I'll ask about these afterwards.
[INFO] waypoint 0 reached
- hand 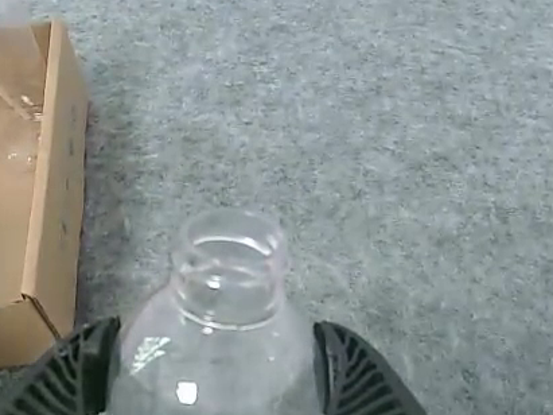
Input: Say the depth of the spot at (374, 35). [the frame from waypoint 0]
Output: 453 mm
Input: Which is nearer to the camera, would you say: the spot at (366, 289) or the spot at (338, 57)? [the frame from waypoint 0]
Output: the spot at (366, 289)
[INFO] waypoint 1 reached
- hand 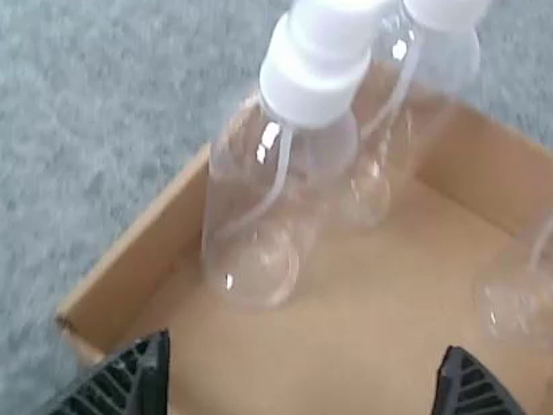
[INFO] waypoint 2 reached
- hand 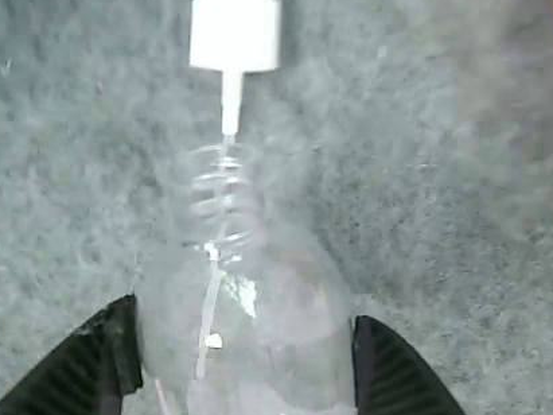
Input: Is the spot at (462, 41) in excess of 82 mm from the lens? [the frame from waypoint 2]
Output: yes
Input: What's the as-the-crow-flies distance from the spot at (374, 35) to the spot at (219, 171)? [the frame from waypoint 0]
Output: 168 mm
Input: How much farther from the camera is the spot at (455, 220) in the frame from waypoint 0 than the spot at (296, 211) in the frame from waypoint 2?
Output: 160 mm
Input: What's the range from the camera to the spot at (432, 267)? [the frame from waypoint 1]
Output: 264 mm
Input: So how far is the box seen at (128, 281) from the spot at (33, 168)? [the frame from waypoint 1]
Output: 81 mm
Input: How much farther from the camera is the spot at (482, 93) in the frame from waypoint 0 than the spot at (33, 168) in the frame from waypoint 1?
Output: 164 mm
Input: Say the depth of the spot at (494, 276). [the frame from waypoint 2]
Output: 205 mm
